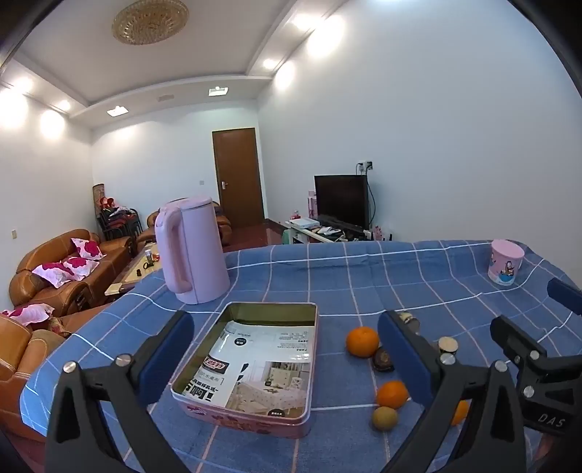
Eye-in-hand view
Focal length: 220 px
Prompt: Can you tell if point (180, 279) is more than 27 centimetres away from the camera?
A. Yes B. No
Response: A

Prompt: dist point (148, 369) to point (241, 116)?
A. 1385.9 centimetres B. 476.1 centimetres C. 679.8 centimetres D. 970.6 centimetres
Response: B

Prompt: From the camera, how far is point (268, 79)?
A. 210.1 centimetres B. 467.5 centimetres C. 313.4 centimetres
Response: C

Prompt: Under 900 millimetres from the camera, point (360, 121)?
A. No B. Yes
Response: A

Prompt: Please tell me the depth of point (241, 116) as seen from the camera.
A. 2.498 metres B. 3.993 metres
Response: B

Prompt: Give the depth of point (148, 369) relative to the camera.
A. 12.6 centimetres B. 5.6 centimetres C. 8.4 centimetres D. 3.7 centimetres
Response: B

